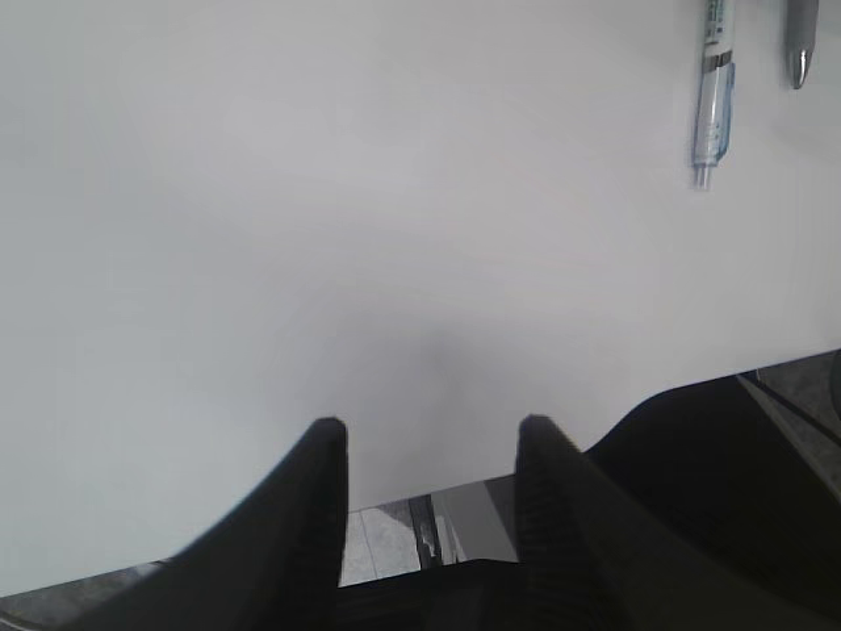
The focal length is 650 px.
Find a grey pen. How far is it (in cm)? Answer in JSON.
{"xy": [798, 40], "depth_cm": 27.4}
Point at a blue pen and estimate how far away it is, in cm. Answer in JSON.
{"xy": [712, 99], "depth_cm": 27.2}
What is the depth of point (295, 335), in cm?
28.7
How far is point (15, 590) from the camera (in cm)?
30.4
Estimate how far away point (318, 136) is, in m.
0.270
